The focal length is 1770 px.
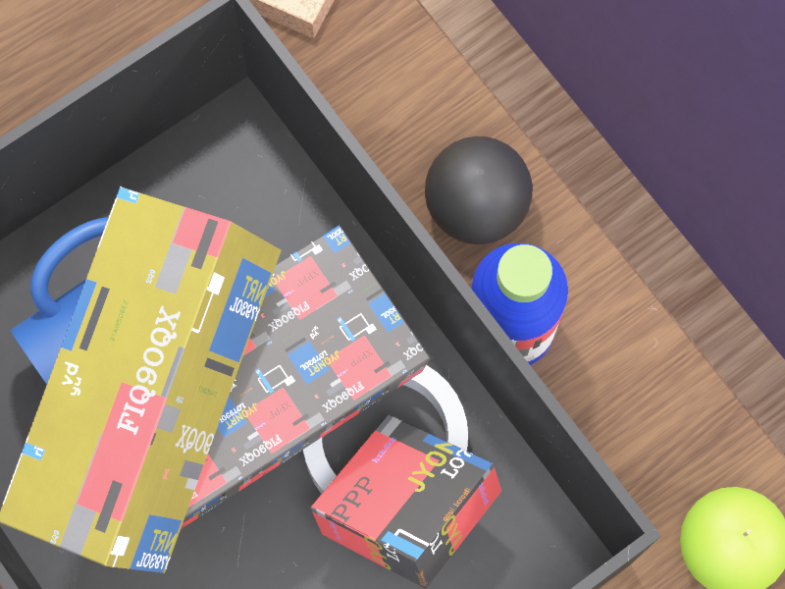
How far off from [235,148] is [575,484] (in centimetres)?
30.8

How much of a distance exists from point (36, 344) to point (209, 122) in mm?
204

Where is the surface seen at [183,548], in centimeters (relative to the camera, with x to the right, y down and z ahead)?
(-12.6, 15.2, 106.2)

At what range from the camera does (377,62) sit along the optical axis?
1152mm

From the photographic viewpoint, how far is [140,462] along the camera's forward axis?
903 mm

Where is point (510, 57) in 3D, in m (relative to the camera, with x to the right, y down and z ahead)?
(0.144, -0.288, 2.148)

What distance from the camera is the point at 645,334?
1.10m

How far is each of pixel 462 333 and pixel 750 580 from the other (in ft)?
0.72

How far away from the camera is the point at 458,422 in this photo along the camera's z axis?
106.0 centimetres

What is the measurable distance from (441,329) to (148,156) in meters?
0.22

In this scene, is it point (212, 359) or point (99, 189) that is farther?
point (99, 189)

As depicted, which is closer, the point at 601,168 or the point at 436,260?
the point at 436,260

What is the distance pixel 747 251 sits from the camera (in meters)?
1.94

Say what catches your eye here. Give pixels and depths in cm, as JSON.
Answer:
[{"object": "ball", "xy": [478, 189], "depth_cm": 106.0}, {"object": "box", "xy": [139, 383], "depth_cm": 91.3}]

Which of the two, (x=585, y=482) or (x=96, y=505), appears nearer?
(x=96, y=505)

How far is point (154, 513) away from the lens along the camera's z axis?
0.93 meters

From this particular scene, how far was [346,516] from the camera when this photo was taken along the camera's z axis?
1002mm

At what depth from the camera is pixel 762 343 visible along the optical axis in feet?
6.73
